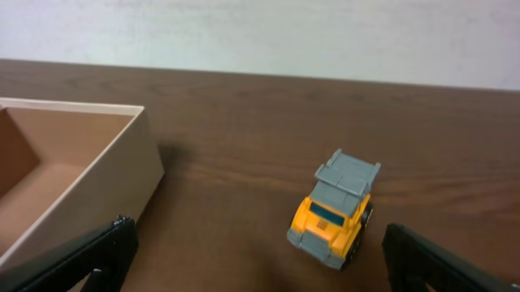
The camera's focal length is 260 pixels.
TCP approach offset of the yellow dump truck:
4.4 in.
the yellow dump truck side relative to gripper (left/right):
Right.
